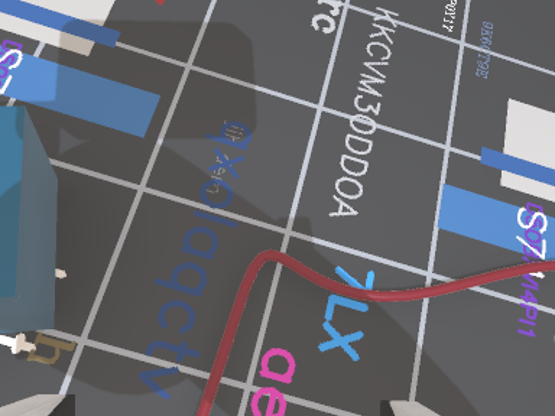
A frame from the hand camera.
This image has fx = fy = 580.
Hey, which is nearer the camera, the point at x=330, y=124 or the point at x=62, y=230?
The point at x=62, y=230.
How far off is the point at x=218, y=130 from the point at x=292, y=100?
Approx. 3.2cm.
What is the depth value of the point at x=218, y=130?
Approx. 21.4cm.
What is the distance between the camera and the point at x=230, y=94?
Approx. 22.0cm.
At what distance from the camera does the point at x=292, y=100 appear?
Approx. 22.4cm.
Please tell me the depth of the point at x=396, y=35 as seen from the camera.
Approx. 24.4cm.
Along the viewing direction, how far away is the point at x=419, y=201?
Approx. 21.8cm.
